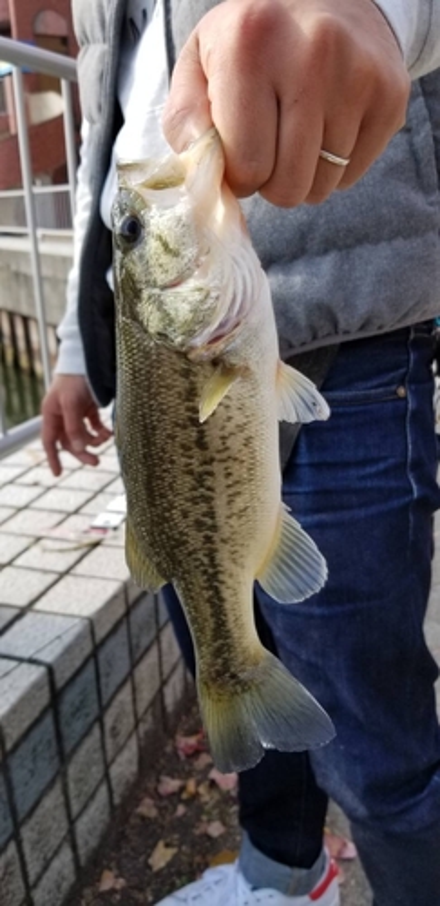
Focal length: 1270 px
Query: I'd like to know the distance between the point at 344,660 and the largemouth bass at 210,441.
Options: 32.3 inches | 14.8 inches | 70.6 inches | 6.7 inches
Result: 6.7 inches
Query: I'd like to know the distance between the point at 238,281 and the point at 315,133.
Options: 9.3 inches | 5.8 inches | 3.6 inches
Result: 3.6 inches
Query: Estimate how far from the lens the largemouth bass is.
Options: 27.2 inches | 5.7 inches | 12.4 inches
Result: 27.2 inches
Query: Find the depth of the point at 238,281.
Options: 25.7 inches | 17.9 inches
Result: 25.7 inches
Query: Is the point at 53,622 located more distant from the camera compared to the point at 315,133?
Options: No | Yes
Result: Yes
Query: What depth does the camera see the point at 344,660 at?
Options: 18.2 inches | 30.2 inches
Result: 30.2 inches
